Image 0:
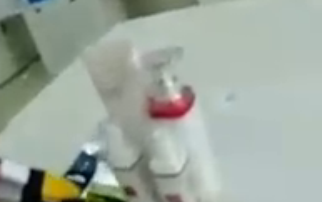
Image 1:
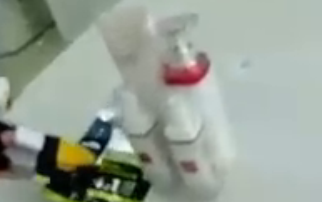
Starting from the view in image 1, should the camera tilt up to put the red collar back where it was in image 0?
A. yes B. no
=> A.
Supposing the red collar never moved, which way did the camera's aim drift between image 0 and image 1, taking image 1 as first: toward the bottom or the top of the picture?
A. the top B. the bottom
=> A.
